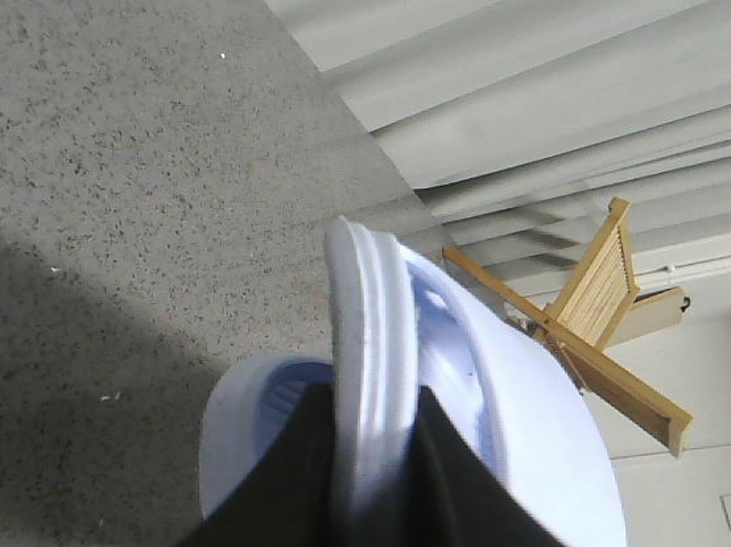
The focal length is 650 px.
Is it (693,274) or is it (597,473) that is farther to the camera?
(693,274)

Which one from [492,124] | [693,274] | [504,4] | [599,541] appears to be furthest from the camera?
[693,274]

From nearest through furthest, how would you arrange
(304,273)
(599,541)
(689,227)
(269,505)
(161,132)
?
(269,505)
(599,541)
(161,132)
(304,273)
(689,227)

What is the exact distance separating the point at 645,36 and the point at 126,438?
0.653 metres

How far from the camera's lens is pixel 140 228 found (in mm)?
350

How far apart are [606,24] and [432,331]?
1.938 ft

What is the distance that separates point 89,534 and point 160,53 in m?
0.273

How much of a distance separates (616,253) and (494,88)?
41.4cm

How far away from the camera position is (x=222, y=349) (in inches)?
15.70

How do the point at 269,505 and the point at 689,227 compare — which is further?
the point at 689,227

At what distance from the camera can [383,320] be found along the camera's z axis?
0.105 meters

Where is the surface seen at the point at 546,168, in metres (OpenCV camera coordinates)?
(0.262, -0.153, 0.935)

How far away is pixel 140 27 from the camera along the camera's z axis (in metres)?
0.387

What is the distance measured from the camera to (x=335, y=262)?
0.374ft

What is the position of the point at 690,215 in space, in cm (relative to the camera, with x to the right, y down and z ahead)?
(56.5, -10.1, 113.2)

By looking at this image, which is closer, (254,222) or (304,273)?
(254,222)

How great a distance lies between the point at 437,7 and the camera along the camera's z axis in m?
0.594

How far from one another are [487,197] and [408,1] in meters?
0.449

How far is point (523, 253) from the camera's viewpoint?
48.10 inches

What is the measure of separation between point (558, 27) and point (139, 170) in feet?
1.530

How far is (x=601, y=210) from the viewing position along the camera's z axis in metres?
1.082

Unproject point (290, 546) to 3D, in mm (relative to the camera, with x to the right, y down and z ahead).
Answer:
(-8, 28, 68)

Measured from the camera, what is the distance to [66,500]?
274mm
